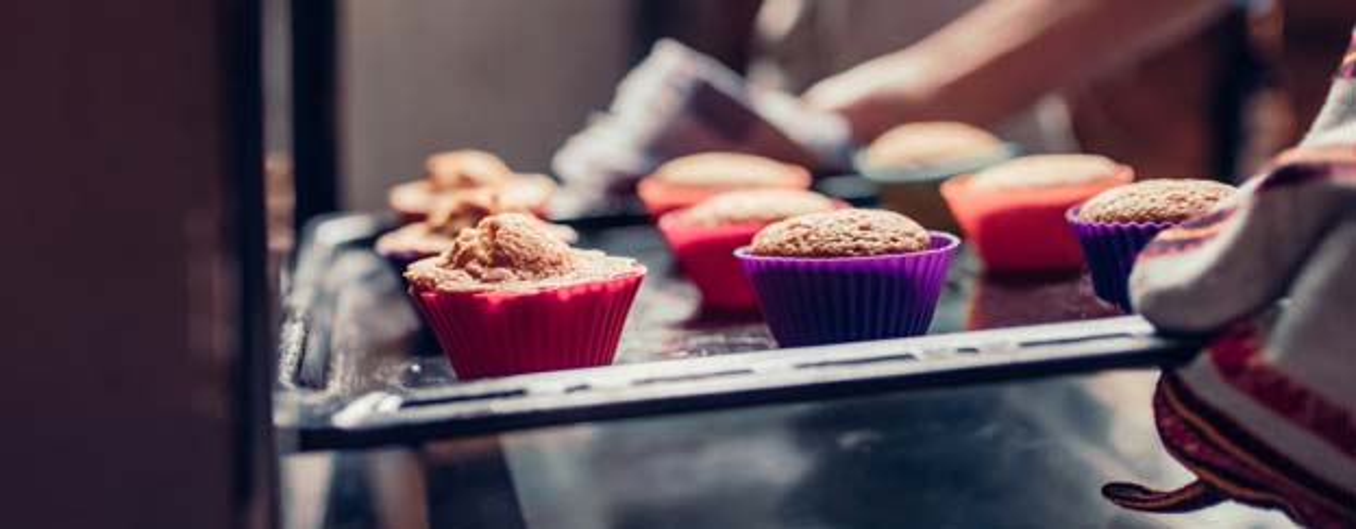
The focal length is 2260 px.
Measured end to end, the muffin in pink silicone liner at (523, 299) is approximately 7.1 centimetres.
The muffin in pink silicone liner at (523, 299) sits 71.5 centimetres from the camera.
